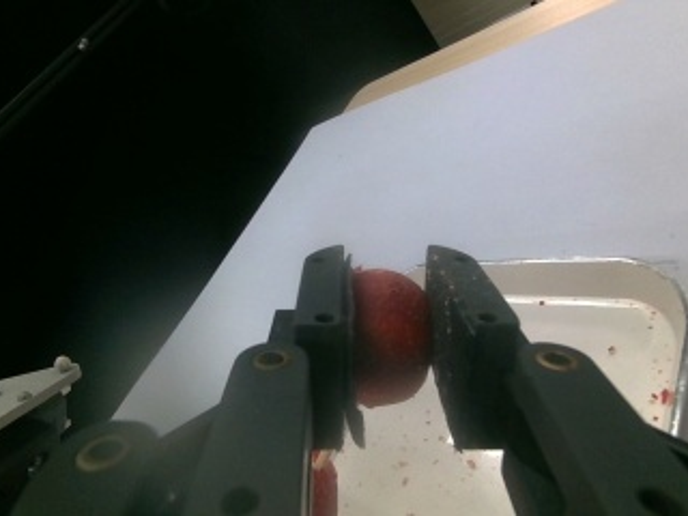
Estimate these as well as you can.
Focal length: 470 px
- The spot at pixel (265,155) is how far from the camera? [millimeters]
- About 1168 mm.
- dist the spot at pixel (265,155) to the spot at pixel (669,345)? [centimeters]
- They're about 109.3 cm apart.
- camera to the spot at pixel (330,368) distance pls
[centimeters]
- It's 7.7 cm away.
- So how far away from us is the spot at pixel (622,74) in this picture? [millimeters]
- It's about 265 mm away.
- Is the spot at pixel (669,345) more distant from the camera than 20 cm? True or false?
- false
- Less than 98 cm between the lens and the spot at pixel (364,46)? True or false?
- false
